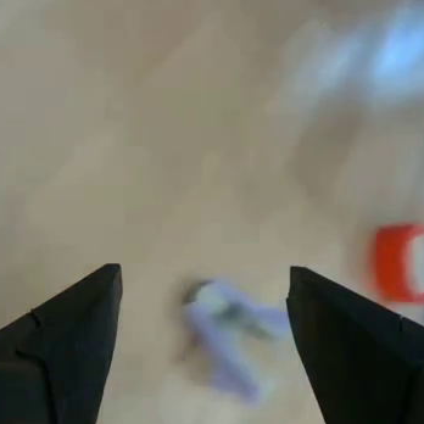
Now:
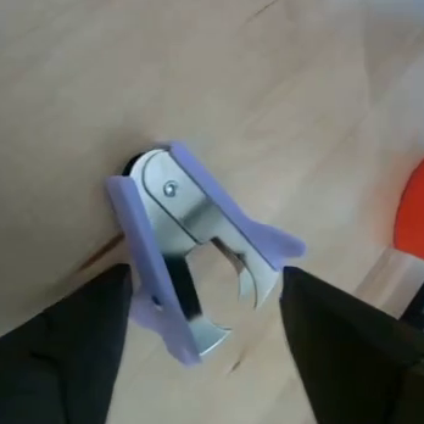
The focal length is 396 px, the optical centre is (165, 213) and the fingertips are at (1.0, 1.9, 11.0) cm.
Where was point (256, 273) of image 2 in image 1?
[279, 336]
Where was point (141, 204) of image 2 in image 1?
[207, 315]
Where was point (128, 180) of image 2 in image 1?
[195, 306]
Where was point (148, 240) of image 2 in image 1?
[214, 336]
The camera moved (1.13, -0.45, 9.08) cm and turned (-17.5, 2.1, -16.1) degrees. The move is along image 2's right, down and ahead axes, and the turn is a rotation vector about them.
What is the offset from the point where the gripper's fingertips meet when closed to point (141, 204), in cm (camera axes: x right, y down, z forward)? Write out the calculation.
In image 1: (207, 315)
Lens distortion: small
Corrected for the turn = (207, 315) rotated by (17.5, -2.1, 16.1) degrees = (179, 199)
Parallax in x = 179 − 141 = 38 px
Pixels from centre = 179 − 165 = 14 px
Depth = (focal length × move right − pixels from centre × move ahead) / parallax = (396 × 1.13 − 14 × 9.08) / 38 = (447.48 − 127.12) / 38 = 320.36 / 38 = 8.4 cm
Right of the camera = (x − centre x) × depth / focal length = (141 − 165) × 8.4 / 396 = -0.5 cm
Down from the camera = (y − centre y) × depth / focal length = (204 − 213) × 8.4 / 396 = -0.2 cm
From the fingertips = (right, down, depth) − fingertips = (-0.5, -0.2, 8.4) − (1.0, 1.9, 11.0) = (-1.5, -2.1, -2.6) cm
Is that point where the fingertips would close? no
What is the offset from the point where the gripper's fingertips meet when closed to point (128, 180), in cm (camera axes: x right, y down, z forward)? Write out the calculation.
In image 1: (195, 306)
Lens distortion: small
Corrected for the turn = (195, 306) rotated by (17.5, -2.1, 16.1) degrees = (170, 187)
Parallax in x = 170 − 128 = 42 px
Pixels from centre = 170 − 165 = 5 px
Depth = (focal length × move right − pixels from centre × move ahead) / parallax = (396 × 1.13 − 5 × 9.08) / 42 = (447.48 − 45.4) / 42 = 402.08 / 42 = 9.6 cm
Right of the camera = (x − centre x) × depth / focal length = (128 − 165) × 9.6 / 396 = -0.9 cm
Down from the camera = (y − centre y) × depth / focal length = (180 − 213) × 9.6 / 396 = -0.8 cm
From the fingertips = (right, down, depth) − fingertips = (-0.9, -0.8, 9.6) − (1.0, 1.9, 11.0) = (-1.9, -2.7, -1.4) cm
Is that point where the fingertips would close? no
